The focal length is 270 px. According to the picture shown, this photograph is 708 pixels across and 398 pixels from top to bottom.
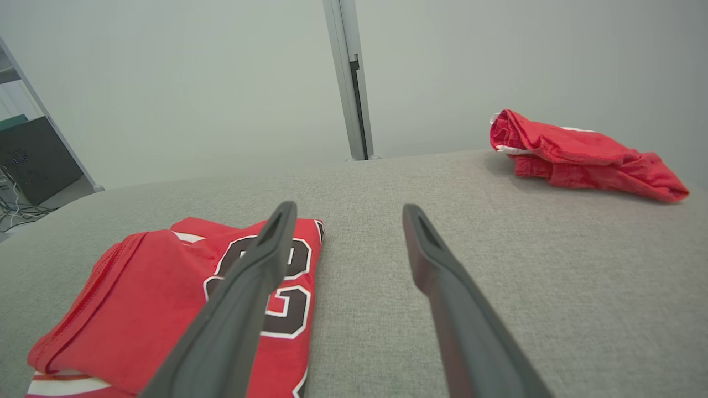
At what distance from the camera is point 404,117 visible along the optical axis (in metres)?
0.69

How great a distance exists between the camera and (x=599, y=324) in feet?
0.55

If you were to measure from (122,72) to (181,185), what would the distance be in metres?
0.52

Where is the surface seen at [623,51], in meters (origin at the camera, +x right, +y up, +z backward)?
(0.577, 0.305, -0.538)

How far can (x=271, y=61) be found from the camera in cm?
66.6

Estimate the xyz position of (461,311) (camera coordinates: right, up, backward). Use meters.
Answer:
(0.027, -0.028, -0.065)

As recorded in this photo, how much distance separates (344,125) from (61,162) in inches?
81.42

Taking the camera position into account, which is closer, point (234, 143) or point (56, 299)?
point (56, 299)

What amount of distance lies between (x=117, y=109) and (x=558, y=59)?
1.20 meters

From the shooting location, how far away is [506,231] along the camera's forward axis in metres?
0.25

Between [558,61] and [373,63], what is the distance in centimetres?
40.5

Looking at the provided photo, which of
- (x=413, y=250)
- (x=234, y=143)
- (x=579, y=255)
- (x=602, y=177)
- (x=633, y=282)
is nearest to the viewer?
(x=413, y=250)

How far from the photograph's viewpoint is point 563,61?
570mm

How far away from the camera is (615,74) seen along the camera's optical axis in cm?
56.1

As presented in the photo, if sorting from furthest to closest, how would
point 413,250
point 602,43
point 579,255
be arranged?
point 602,43 → point 579,255 → point 413,250

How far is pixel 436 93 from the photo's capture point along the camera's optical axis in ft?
2.12

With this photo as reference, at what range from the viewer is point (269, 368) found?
0.545 ft

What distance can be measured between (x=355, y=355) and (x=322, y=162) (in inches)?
25.59

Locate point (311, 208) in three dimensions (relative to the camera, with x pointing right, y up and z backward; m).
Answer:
(-0.049, -0.016, -0.330)

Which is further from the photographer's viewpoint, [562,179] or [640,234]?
[562,179]

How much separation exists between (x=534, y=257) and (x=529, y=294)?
0.04m

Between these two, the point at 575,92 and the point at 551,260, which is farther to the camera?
the point at 575,92

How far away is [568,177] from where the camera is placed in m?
0.28
